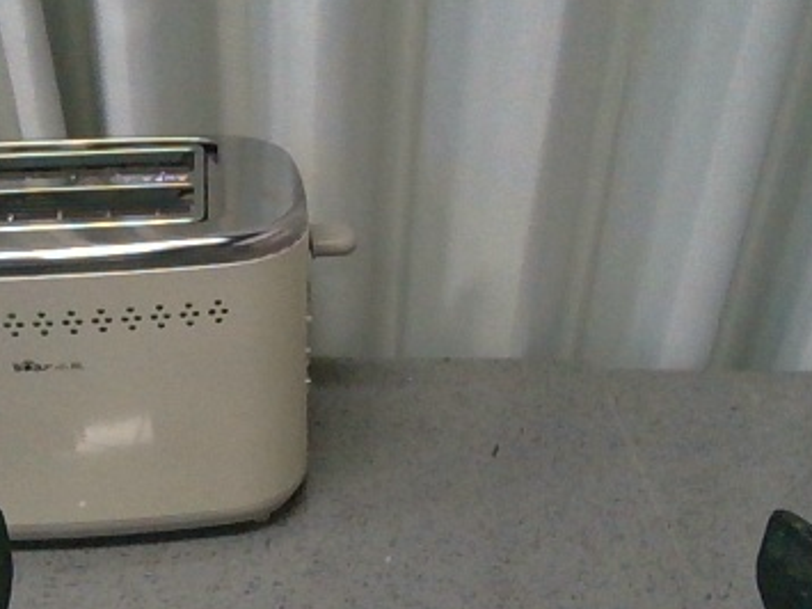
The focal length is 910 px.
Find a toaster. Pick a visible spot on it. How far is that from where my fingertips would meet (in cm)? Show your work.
Where the fingertips would meet: at (363, 534), depth ≈ 10.0 cm
Toaster: at (53, 330), depth ≈ 42.2 cm
Ahead = object depth - fingertip depth = 42.2 - 10.0 = 32.2 cm
Right of the fingertips ≈ -11.8 cm
Down from the fingertips ≈ -2.2 cm
Distance = √(ahead² + right² + down²) = √(32.2² + (-11.8)² + (-2.2)²) = 34.4 cm
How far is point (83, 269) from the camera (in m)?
0.408
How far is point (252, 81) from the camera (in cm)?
62.2
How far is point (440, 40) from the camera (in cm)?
59.4
